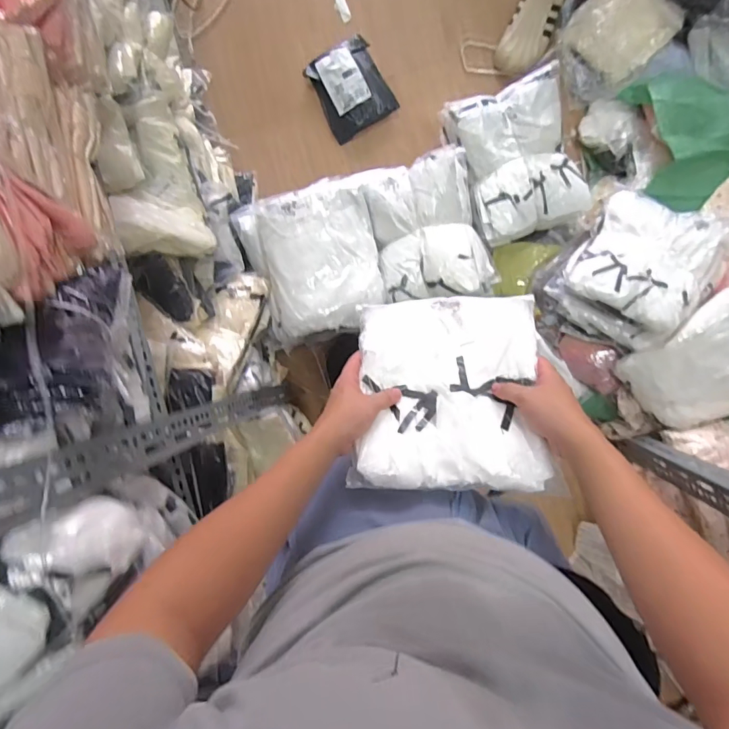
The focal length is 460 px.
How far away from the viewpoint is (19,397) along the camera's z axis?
0.434 meters

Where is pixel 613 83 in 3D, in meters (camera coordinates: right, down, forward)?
(0.614, -0.694, 1.137)

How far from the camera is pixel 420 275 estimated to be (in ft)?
3.401

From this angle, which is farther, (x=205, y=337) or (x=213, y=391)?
(x=205, y=337)

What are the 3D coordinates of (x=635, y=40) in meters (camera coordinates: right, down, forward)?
(0.649, -0.778, 1.105)

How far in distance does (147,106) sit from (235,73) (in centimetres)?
44.5

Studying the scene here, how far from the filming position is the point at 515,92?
106.1 centimetres

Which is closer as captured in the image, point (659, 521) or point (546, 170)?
point (659, 521)

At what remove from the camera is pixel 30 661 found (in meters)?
0.372

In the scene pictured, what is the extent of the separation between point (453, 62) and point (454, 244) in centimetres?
58.0

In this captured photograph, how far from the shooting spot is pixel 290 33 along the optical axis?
1.298 m

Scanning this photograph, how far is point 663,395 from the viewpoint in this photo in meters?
1.036

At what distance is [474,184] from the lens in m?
1.106

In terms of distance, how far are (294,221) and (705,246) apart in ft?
2.905

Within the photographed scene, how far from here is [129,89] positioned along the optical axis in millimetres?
974

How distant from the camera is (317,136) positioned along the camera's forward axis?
1.308 meters

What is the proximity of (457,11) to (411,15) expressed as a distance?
12.4cm

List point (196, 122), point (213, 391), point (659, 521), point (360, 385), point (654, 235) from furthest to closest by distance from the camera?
point (196, 122) > point (654, 235) > point (213, 391) > point (360, 385) > point (659, 521)

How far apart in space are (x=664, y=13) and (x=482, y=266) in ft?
2.499

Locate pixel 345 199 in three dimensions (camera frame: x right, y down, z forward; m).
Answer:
(-0.041, -0.368, 1.024)

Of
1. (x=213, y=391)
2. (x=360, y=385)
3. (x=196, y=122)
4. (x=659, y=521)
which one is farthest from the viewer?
(x=196, y=122)

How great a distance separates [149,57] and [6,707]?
3.813 ft

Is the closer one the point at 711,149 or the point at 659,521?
the point at 659,521
